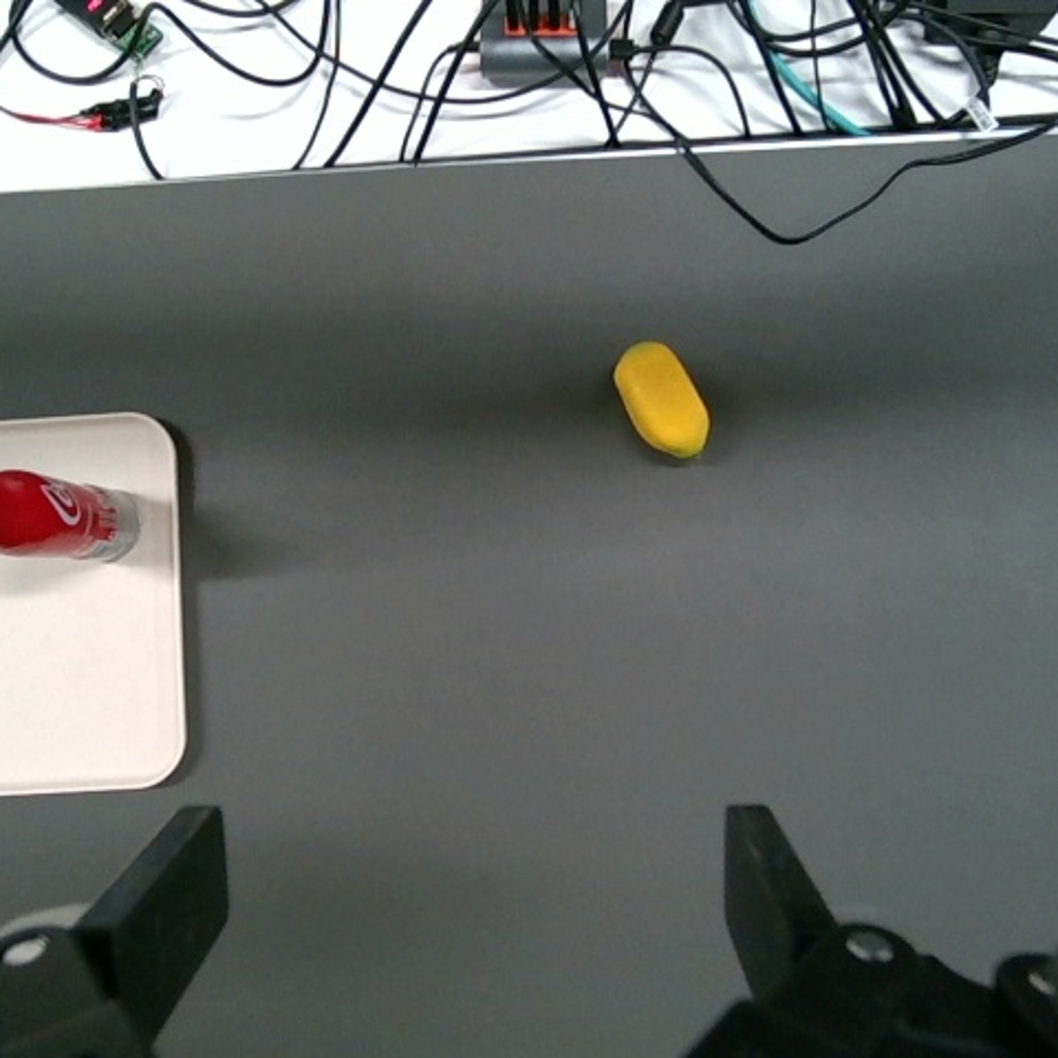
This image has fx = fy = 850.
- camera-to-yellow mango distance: 56.8 centimeters
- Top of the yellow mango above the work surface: 4.8 centimeters
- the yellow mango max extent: 8.3 centimeters
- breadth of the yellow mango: 4.7 centimeters
